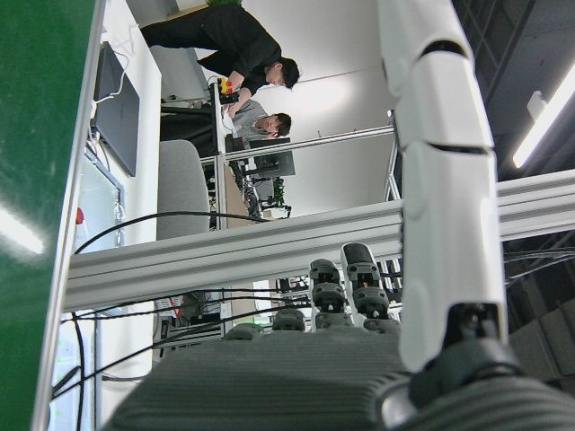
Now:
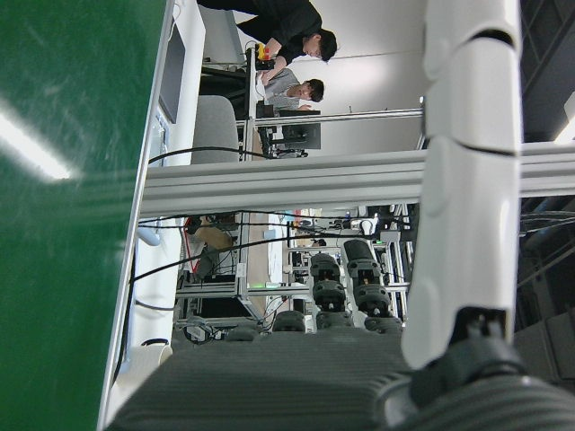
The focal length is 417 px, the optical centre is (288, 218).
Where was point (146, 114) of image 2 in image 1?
[62, 211]
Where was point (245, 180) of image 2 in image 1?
[195, 257]
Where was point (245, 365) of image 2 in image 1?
on the gripper
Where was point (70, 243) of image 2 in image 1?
out of view
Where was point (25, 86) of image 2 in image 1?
out of view
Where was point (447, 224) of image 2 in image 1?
on the gripper
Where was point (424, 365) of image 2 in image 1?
on the gripper
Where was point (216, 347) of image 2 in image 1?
on the gripper
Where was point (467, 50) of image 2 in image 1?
moved
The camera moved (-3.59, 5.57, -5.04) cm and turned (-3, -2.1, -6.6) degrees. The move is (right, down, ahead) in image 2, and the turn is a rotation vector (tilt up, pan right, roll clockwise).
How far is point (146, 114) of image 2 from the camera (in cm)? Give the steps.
Match in image 1: (62, 211)
Lens distortion: small
Without the rotation = (62, 211) rotated by (3, 2.1, 6.6) degrees = (84, 165)
Disparity in x = 84 - 146 = -62 px
Pixels from centre = 84 - 288 = -204 px
Depth = (focal length × move right - pixels from centre × move ahead) / disparity = (417 × (-3.59) - (-204) × (-5.04)) / (-62) = (-1497.03 - 1028.16) / (-62) = -2525.19 / (-62) = 40.7 cm
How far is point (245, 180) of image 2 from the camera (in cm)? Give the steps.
Match in image 1: (195, 257)
Lens distortion: small
Without the rotation = (195, 257) rotated by (3, 2.1, 6.6) degrees = (209, 225)
Disparity in y = 225 - 180 = 45 px
Pixels from centre = 225 - 218 = 7 px
Depth = (focal length × move down - pixels from centre × move ahead) / disparity = (417 × 5.57 - 7 × (-5.04)) / 45 = (2322.69 - (-35.28)) / 45 = 2357.97 / 45 = 52.4 cm
